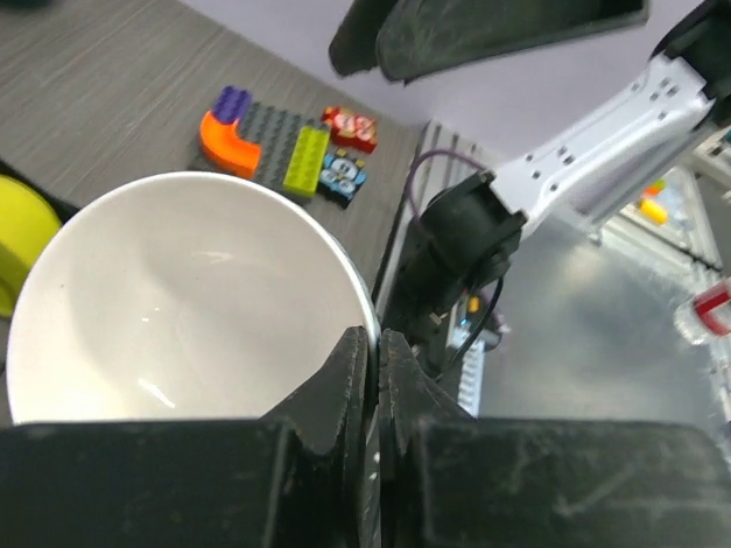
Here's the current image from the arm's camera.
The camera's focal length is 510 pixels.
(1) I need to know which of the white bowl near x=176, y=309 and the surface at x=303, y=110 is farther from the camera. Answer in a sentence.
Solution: From the camera's viewpoint, the farther of the white bowl near x=176, y=309 and the surface at x=303, y=110 is the surface at x=303, y=110.
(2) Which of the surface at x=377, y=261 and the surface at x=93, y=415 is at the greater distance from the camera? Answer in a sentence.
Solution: Between the surface at x=377, y=261 and the surface at x=93, y=415, the more distant from the lens is the surface at x=377, y=261.
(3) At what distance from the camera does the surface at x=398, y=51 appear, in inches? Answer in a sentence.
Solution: In this image, the depth of the surface at x=398, y=51 is roughly 5.8 inches.
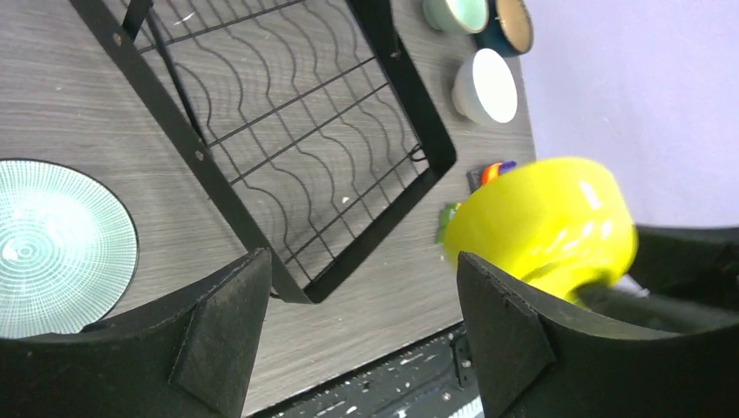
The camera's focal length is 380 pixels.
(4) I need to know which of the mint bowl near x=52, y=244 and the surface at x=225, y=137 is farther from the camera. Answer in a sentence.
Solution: From the camera's viewpoint, the farther of the mint bowl near x=52, y=244 and the surface at x=225, y=137 is the surface at x=225, y=137.
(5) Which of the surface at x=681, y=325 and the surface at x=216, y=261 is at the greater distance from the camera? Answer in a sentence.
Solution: Between the surface at x=681, y=325 and the surface at x=216, y=261, the more distant from the lens is the surface at x=216, y=261.
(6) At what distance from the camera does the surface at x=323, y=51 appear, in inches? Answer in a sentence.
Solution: In this image, the depth of the surface at x=323, y=51 is roughly 16.7 inches.
